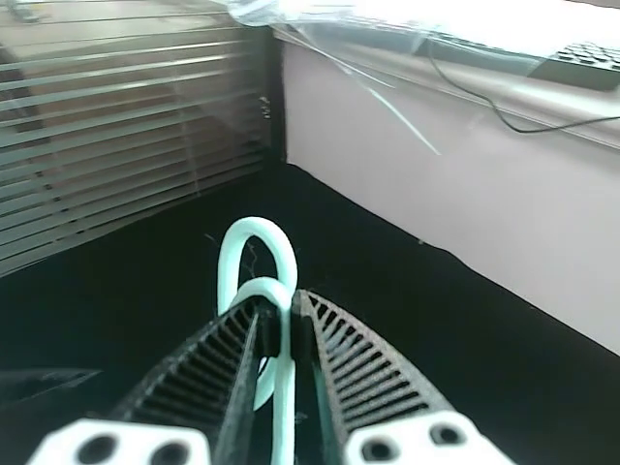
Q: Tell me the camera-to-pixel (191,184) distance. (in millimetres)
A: around 789 mm
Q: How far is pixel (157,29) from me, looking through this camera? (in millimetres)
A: around 631 mm
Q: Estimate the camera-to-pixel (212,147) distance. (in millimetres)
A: around 784 mm
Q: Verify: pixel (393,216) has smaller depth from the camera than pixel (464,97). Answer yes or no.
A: no
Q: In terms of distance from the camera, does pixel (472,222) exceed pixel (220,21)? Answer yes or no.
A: no
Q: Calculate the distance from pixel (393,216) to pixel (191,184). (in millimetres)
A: around 362 mm
